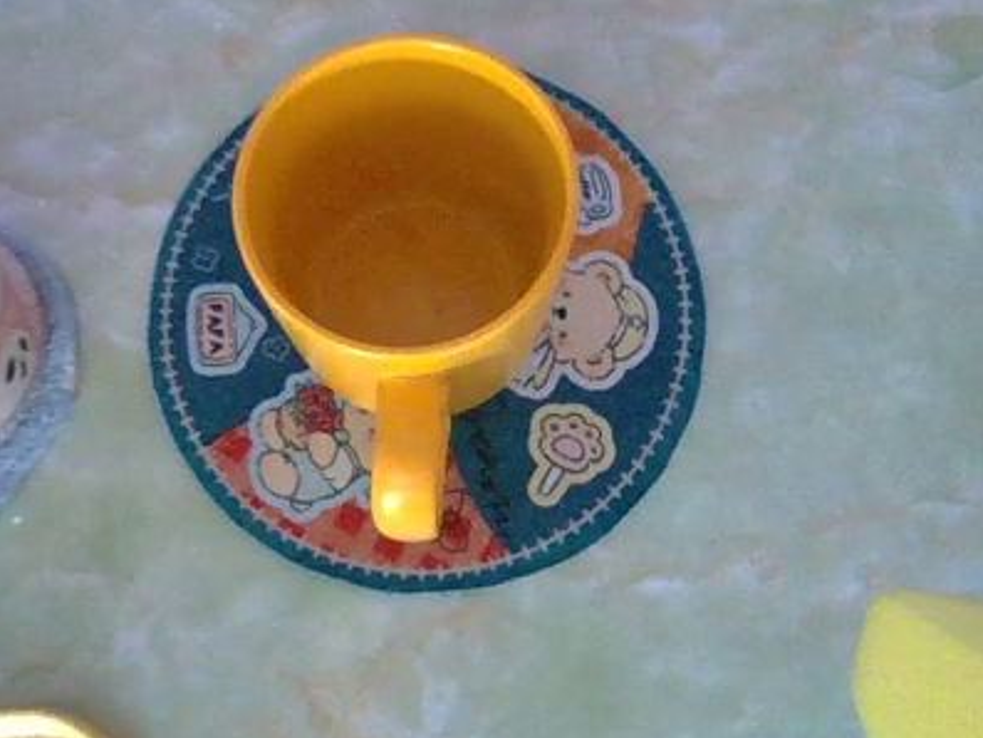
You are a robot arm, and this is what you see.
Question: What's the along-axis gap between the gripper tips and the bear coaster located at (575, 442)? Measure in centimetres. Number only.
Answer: 18.0

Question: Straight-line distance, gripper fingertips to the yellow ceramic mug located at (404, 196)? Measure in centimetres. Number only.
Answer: 22.9

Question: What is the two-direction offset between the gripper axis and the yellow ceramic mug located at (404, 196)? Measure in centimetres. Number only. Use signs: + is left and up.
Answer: (-1.3, -3.7)

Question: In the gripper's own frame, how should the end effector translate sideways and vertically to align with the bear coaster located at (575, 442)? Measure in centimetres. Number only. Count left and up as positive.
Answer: (-6.5, -10.1)

